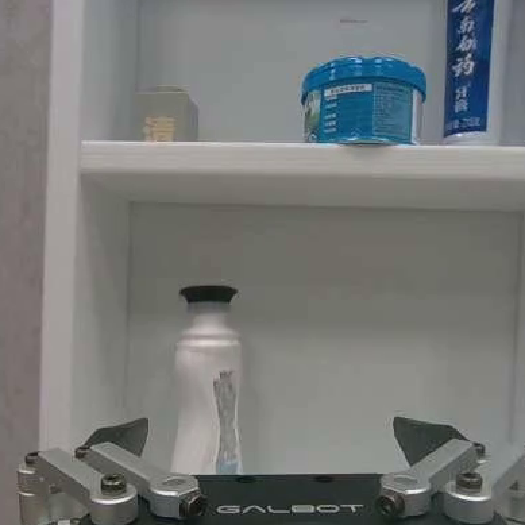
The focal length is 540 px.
Q: What's the minimum gripper opening that fits around the blue tub? A rough figure will do.
A: 43 mm
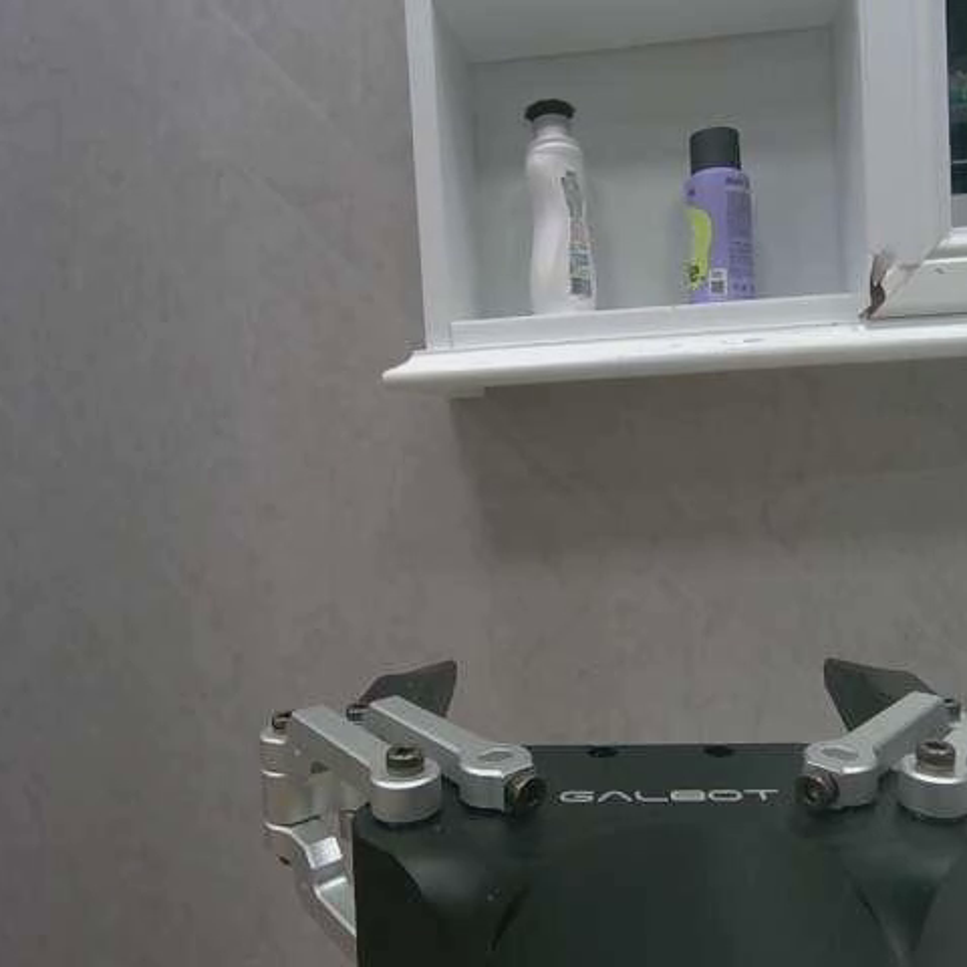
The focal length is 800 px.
Q: What's the minimum gripper opening that fits around the white bottle? A rough figure will do.
A: 28 mm
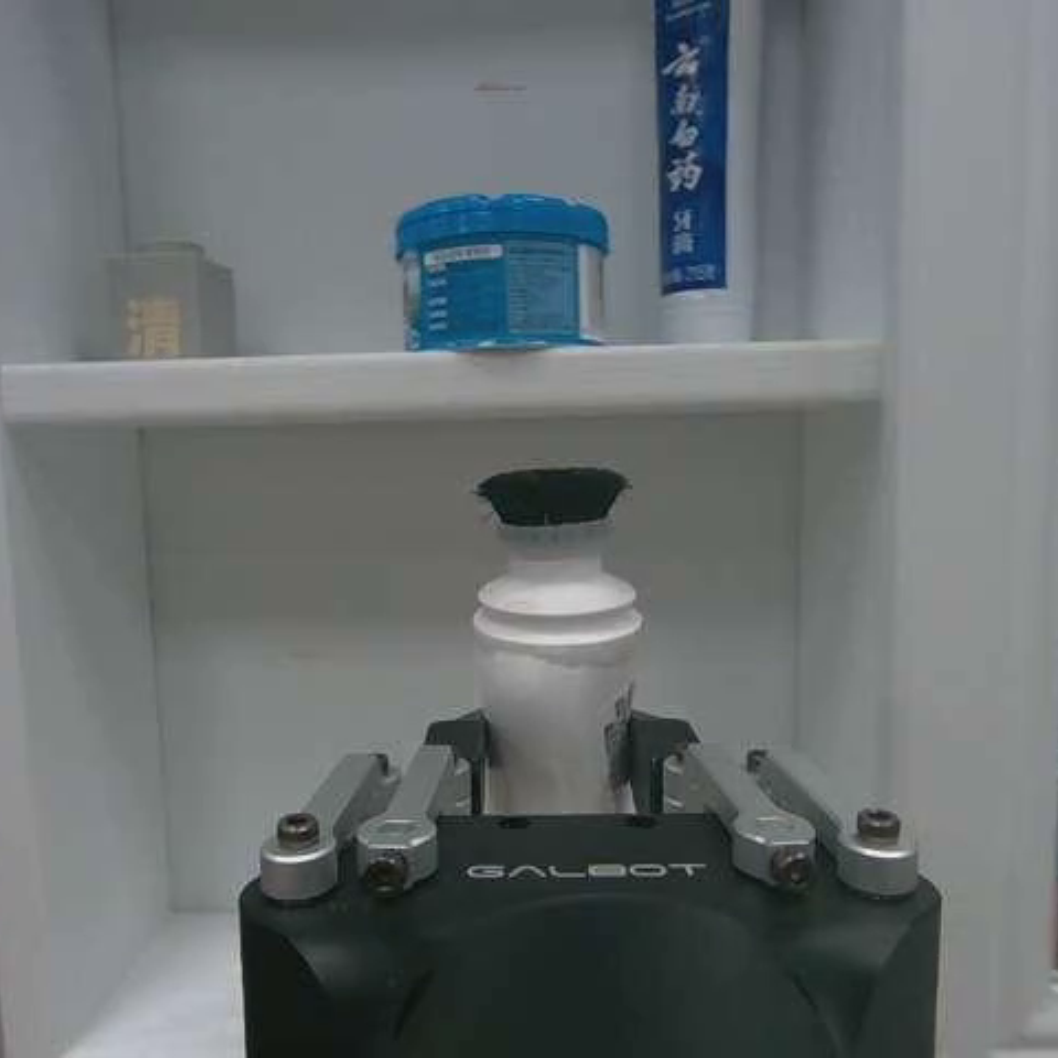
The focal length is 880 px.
Q: What's the minimum gripper opening that fits around the blue-lidded round jar? A rough figure will do.
A: 58 mm
